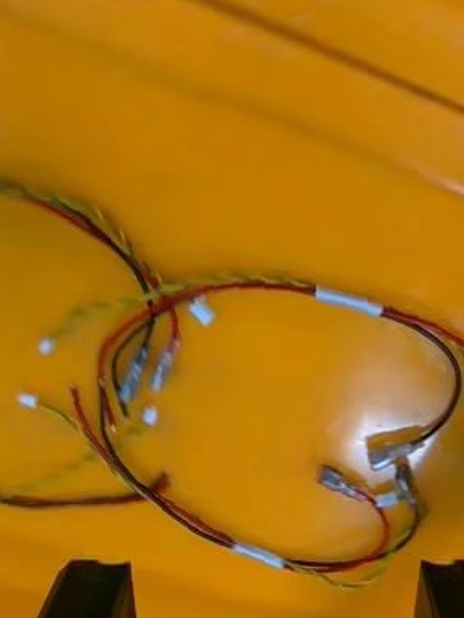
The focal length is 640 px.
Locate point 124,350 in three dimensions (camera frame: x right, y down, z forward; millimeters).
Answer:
(-38, 14, 229)

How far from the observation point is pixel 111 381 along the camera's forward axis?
236mm

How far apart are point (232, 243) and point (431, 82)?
3.94 inches

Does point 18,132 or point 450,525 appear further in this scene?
point 450,525

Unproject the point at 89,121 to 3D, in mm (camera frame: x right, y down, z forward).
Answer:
(-42, -56, 187)

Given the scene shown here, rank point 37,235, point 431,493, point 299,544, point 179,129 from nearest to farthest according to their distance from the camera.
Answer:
point 179,129
point 37,235
point 431,493
point 299,544

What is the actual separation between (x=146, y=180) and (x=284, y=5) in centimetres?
9.5

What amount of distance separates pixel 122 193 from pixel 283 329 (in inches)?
2.78

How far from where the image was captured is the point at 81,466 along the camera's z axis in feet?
0.86

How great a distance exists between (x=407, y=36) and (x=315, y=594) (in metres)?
0.26

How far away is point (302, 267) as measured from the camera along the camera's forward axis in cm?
20.6

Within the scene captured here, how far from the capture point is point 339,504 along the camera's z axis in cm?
26.3

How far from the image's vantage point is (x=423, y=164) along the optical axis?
0.12m

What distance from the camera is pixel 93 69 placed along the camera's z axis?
17.9 cm

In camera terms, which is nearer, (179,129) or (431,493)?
(179,129)

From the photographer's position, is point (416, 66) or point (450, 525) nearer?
point (416, 66)

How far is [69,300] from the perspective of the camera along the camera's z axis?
22.1cm

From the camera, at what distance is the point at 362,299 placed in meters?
0.21

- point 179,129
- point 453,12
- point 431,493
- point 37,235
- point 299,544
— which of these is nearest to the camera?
point 453,12

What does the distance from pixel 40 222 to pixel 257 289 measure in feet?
0.24

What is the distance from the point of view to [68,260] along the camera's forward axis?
0.698 feet

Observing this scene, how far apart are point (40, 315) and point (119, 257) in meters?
0.04

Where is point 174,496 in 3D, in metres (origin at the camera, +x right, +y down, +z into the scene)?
(-0.024, 0.077, 0.269)
